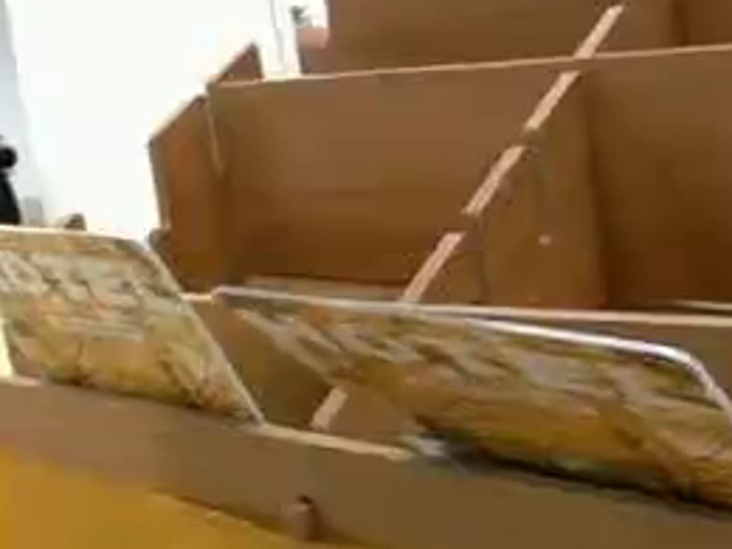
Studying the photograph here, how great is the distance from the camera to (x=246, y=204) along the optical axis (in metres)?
0.312

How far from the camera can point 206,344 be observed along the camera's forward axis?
0.184m

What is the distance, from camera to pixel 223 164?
311 millimetres

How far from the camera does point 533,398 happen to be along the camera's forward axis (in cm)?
13.8

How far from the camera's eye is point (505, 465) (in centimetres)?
16.8

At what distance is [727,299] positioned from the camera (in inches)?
9.89
